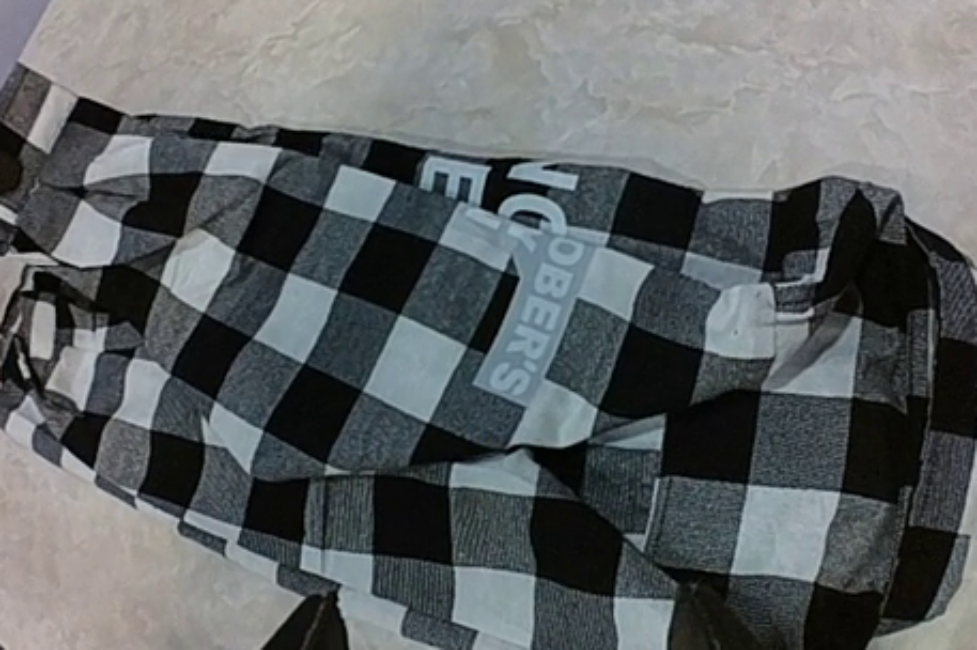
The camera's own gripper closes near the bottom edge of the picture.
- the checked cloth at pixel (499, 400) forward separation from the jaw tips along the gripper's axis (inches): 7.5
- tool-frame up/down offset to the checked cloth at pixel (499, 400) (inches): down: 3.8
